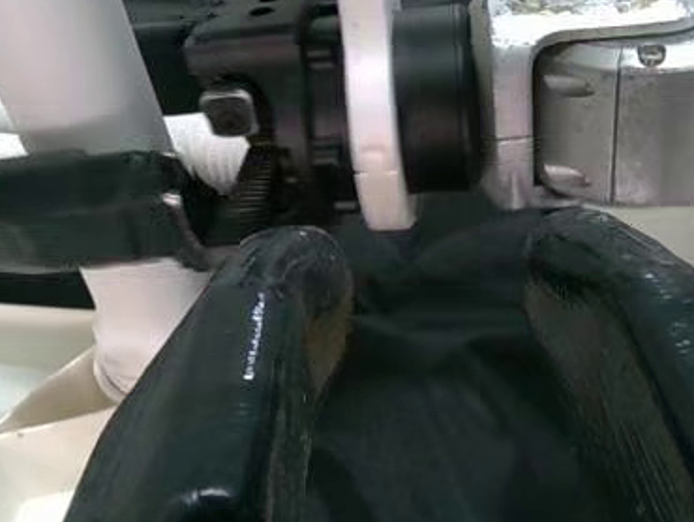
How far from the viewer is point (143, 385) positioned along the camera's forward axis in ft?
0.228

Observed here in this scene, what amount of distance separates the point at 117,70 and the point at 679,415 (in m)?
0.150

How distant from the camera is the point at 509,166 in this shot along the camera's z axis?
0.568 feet

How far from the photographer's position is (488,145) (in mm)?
173

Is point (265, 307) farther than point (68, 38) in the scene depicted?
No

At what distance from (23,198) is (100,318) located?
0.060 meters

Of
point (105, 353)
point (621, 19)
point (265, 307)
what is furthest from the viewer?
point (105, 353)

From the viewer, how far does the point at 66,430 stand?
22.6 cm

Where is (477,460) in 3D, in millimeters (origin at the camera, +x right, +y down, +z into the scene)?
(42, 63, 248)

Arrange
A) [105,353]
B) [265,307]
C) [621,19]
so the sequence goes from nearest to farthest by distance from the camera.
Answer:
[265,307] < [621,19] < [105,353]

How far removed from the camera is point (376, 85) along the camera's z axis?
0.163m

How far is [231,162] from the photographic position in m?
0.186

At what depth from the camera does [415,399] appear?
262 mm

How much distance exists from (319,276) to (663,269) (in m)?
0.037

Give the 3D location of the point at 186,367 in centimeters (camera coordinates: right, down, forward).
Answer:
(-1.4, 0.9, 6.8)

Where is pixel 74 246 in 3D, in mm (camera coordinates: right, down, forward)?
(-61, -3, 173)

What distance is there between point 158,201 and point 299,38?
47 millimetres

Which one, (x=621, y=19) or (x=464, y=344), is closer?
(x=621, y=19)

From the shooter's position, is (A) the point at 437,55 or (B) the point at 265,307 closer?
(B) the point at 265,307

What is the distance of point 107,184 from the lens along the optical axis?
0.166 meters

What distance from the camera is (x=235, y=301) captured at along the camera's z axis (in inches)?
2.96

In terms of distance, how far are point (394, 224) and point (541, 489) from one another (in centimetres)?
12.0
